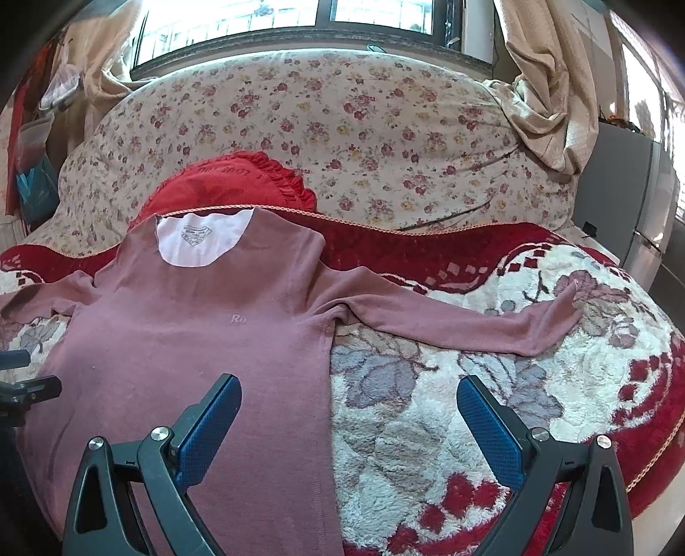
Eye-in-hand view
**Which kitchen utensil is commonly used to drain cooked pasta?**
A colander

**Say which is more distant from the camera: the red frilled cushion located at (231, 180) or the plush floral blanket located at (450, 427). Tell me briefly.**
I'd go with the red frilled cushion.

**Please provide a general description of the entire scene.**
A dusty pink long-sleeved top is laid out on a plush red and white floral blanket, with dark gripper jaws bearing blue pads visible in the foreground. Behind it are a red ruffled cushion and a large surface covered in floral-print fabric. Windows and beige curtains appear in the background.

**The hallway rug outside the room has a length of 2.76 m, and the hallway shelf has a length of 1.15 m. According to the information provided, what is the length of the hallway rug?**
The hallway rug is 2.76 m long.

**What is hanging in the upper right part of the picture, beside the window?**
A beige curtain

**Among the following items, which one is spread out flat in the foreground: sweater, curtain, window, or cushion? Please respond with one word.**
Sweater

